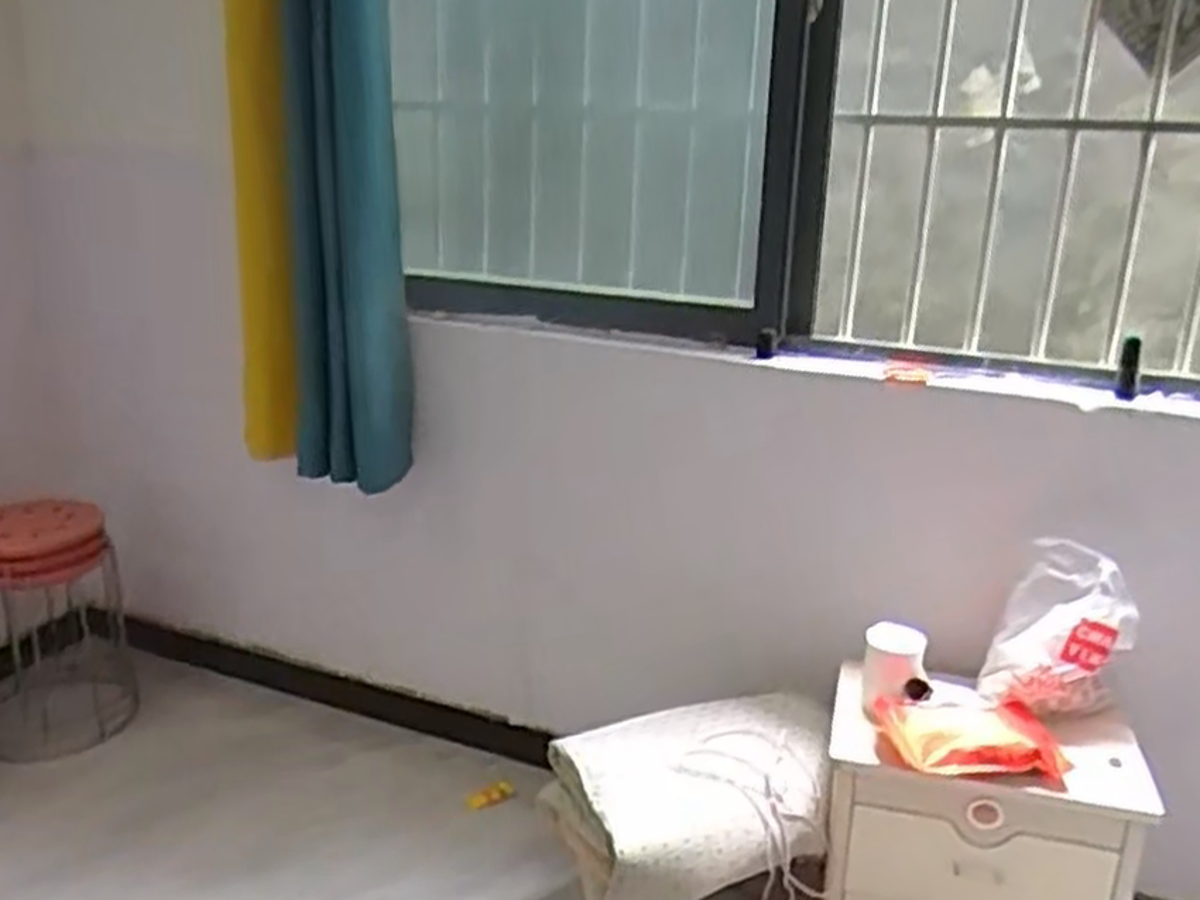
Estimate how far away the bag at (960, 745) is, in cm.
163.1
